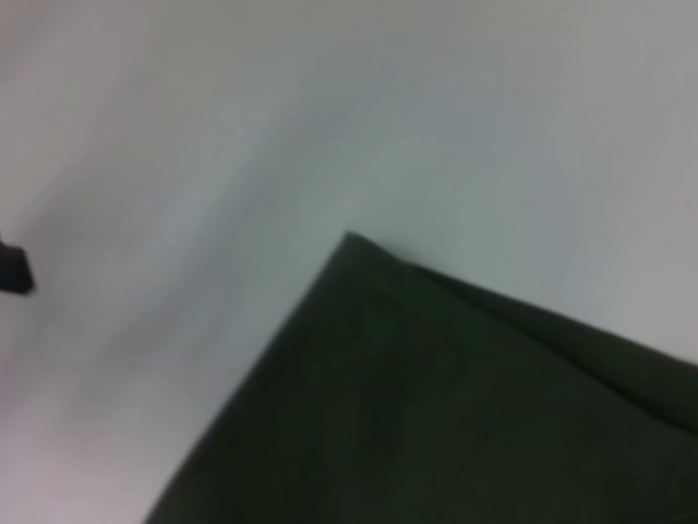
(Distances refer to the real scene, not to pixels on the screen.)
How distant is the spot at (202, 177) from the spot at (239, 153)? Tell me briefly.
Approximately 1.2 in.
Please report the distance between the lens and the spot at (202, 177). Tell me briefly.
The depth is 18.0 in.
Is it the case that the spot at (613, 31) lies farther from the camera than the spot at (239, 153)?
no
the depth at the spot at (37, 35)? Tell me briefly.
About 25.6 in from the camera.
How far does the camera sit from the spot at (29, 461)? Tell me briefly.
Estimated at 15.2 in.
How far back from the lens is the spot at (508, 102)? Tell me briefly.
I'd estimate 15.4 in.
